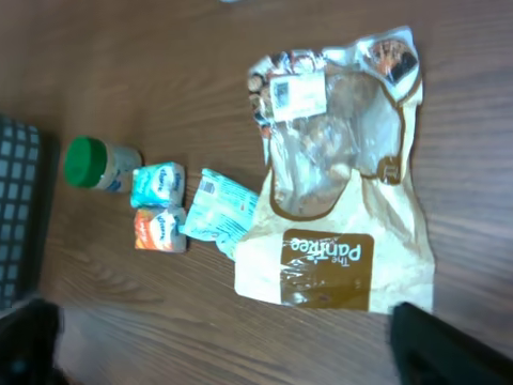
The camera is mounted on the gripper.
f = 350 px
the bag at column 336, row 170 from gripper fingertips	216 millimetres.
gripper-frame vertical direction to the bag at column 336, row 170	Down.
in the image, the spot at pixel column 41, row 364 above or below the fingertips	Below.
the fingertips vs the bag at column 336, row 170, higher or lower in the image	Lower.
